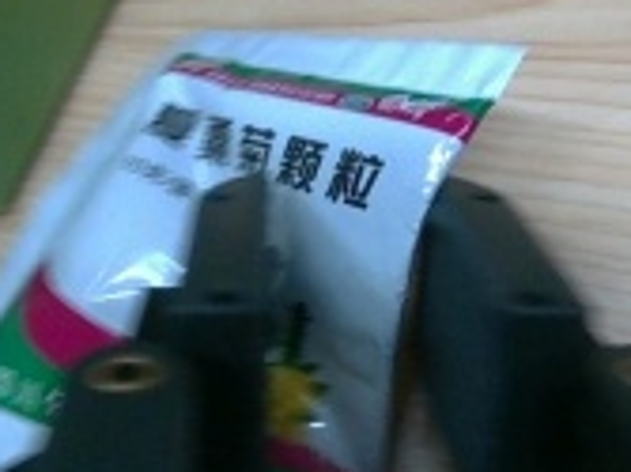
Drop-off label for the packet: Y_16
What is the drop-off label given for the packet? The drop-off label for the packet is Y_16.
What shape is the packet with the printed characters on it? It is a flat, roughly rectangular packet.
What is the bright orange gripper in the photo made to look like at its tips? The gripper is black, not orange.
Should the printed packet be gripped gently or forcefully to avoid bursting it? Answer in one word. Gently
Depth of the white printed sachet at 334,266 from the viewer? 9.3 centimetres
Checking: how far is point 92,311 from the white printed sachet at 334,266? 2.9 centimetres
